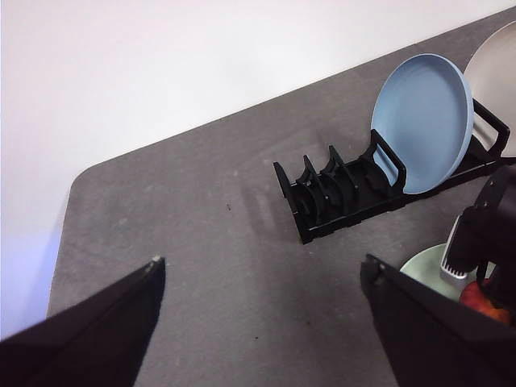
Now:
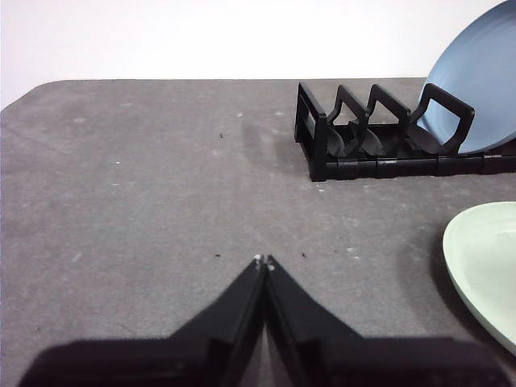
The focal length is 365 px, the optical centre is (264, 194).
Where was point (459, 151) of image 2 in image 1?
[403, 192]
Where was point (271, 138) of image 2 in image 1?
[265, 198]
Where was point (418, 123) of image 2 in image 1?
[374, 158]
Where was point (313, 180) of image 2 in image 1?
[303, 242]
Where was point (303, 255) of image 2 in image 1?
[308, 323]
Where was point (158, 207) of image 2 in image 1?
[209, 303]
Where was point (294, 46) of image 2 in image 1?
[260, 75]
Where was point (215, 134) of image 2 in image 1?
[224, 206]
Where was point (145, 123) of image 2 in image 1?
[170, 210]
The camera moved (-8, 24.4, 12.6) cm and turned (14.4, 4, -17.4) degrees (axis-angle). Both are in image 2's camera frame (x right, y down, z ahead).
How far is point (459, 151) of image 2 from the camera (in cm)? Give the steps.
Match in image 1: (403, 192)
Lens distortion: small
Corrected for the turn = (403, 192) rotated by (-14.4, -4, 17.4) degrees = (360, 323)
Shift in y = 323 - 151 = 172 px
Pixels from centre = 323 - 194 = 129 px
Depth = (focal length * move down - pixels from centre * move ahead) / shift = (365 * 24.4 - 129 * 12.6) / 172 = (8906 - 1625.4) / 172 = 7280.6 / 172 = 42.3 cm
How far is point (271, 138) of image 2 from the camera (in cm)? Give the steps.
Match in image 1: (265, 198)
Lens distortion: small
Corrected for the turn = (265, 198) rotated by (-14.4, -4, 17.4) degrees = (224, 287)
Shift in y = 287 - 138 = 149 px
Pixels from centre = 287 - 194 = 93 px
Depth = (focal length * move down - pixels from centre * move ahead) / shift = (365 * 24.4 - 93 * 12.6) / 149 = (8906 - 1171.8) / 149 = 7734.2 / 149 = 51.9 cm
